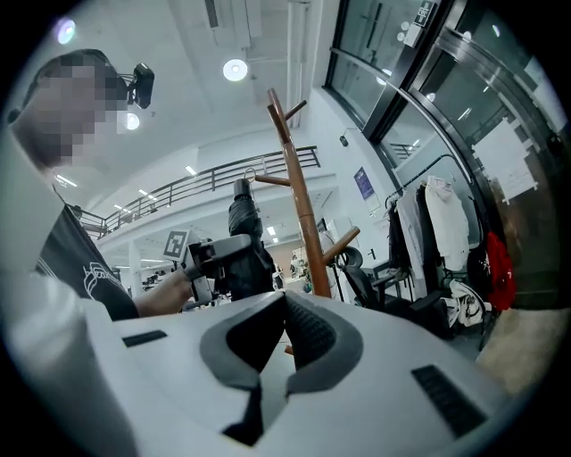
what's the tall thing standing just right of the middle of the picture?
it's a wooden coat rack with pegs sticking out.
How far off is the point at (179, 196) from whoever took this picture?
2.78 m.
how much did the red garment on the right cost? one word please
unknown
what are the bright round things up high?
ceiling lights
Which is farther from the spot the photo was taken from, the stand at (300, 205) or the point at (332, 181)?
The point at (332, 181).
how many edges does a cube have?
a cube has 12 edges.
